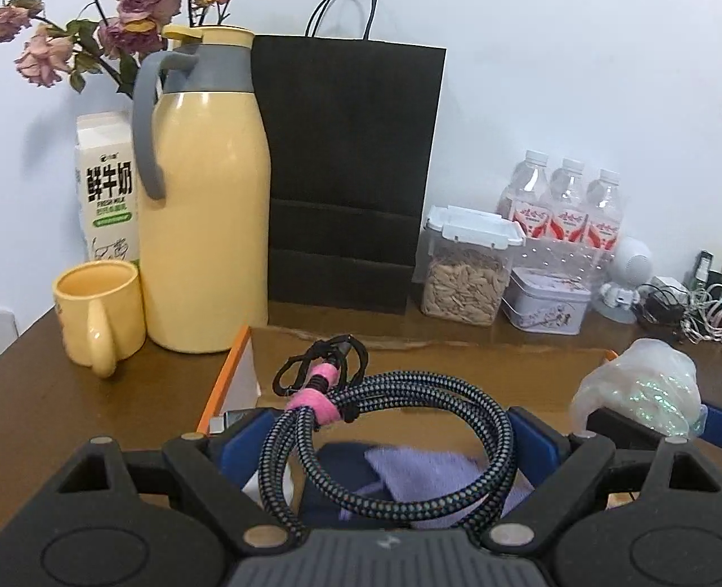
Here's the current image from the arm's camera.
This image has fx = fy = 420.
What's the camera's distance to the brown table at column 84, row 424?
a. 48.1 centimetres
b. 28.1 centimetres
b
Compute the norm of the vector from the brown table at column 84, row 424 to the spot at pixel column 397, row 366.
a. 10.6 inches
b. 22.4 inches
a
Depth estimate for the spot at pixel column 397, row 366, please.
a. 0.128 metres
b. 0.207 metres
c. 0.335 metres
c
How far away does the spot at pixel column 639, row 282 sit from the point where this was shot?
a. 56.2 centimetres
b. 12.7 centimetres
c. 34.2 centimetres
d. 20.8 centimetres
a
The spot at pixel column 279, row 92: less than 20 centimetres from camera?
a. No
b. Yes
a
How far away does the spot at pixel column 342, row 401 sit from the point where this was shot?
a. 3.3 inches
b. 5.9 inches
b
